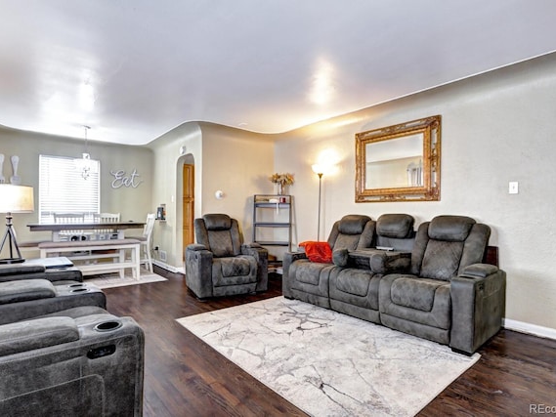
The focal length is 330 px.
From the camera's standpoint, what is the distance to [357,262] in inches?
143

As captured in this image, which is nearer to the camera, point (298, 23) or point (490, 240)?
point (298, 23)

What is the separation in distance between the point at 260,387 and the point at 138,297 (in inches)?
109

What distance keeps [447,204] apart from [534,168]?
88 cm

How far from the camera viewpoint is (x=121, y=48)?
8.80 ft

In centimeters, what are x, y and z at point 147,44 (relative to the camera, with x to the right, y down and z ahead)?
(-105, -131, 261)

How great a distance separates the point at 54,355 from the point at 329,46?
2.63m

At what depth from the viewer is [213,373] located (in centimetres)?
231

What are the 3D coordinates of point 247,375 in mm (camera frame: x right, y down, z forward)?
(-212, 1170, 2281)

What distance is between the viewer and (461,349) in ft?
8.51

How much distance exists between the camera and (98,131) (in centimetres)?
553

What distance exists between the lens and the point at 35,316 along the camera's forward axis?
2.02 metres

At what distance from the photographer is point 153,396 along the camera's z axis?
203 centimetres

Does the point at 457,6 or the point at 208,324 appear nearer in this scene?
the point at 457,6

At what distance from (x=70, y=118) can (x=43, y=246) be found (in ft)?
6.17

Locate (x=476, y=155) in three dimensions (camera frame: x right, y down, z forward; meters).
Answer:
(2.16, -0.57, 3.53)

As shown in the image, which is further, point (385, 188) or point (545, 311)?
point (385, 188)

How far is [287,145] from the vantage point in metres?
5.94

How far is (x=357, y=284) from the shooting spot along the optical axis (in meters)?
3.37

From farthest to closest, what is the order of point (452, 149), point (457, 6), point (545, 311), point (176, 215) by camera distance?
1. point (176, 215)
2. point (452, 149)
3. point (545, 311)
4. point (457, 6)

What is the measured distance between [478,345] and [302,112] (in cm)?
324

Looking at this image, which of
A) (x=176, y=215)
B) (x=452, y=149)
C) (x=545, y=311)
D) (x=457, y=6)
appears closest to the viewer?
(x=457, y=6)

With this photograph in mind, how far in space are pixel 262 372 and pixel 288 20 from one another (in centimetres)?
248
